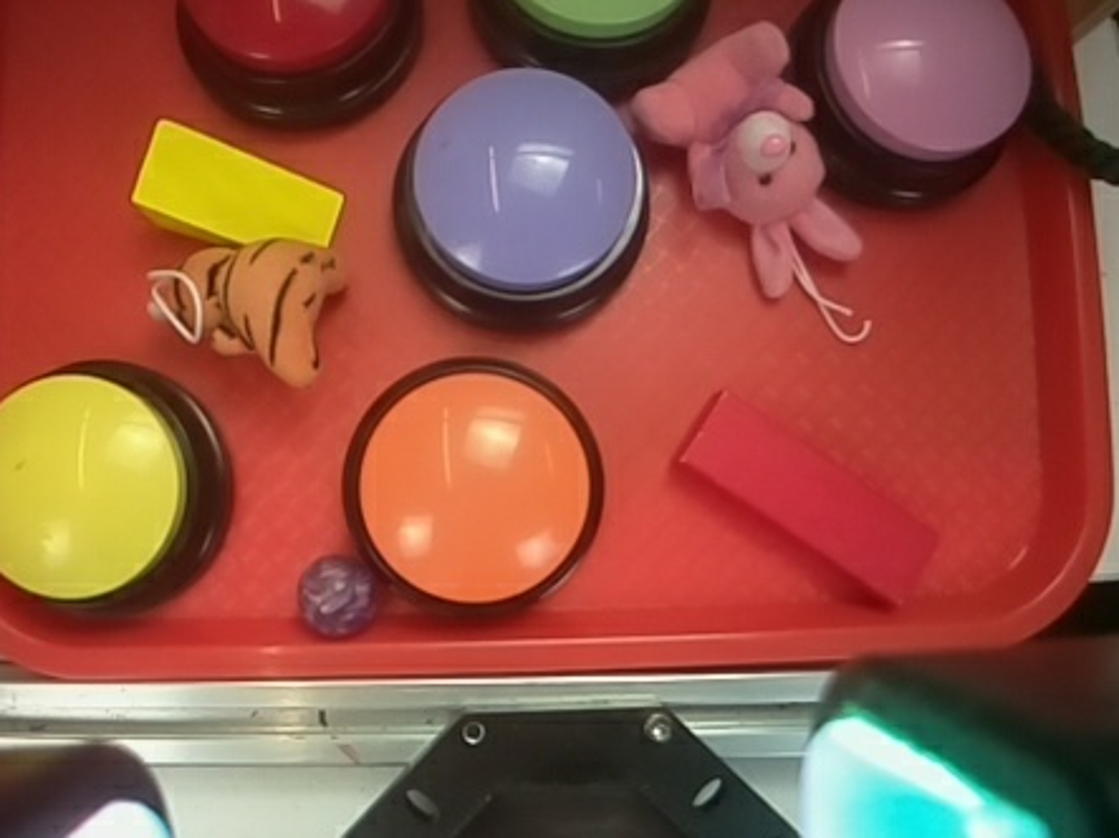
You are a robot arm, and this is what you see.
Q: Before the grasp: does the orange button fit within a 2 inches grip aperture?
A: No.
Q: i need the depth for the small orange plush tiger
A: The camera is separated from the small orange plush tiger by 9.7 inches.
Q: Of the red tray and the orange button, which is a longer way from the camera?
A: Of the red tray and the orange button, the one with the larger depth is the red tray.
